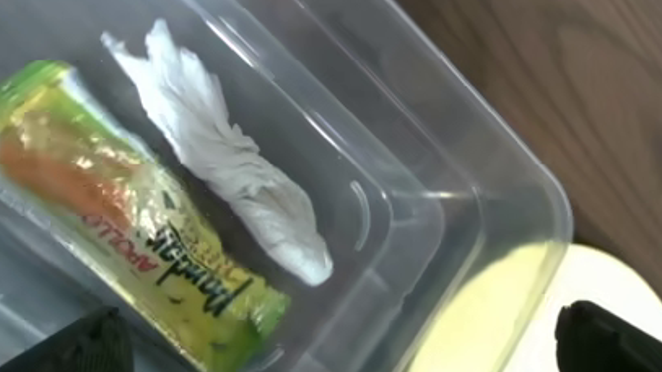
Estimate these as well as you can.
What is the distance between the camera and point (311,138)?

approximately 0.24 metres

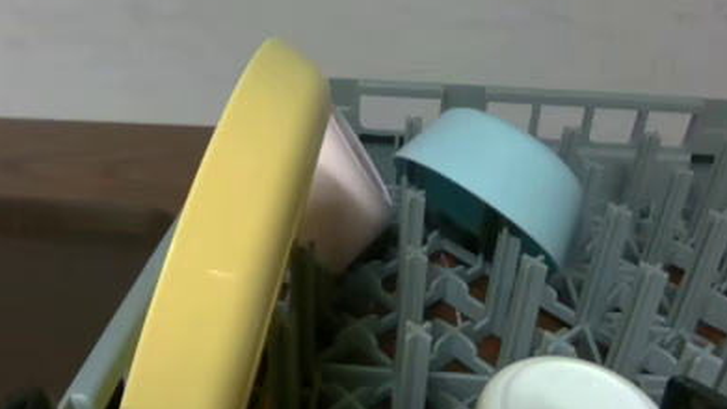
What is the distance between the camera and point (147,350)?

approximately 0.13 metres

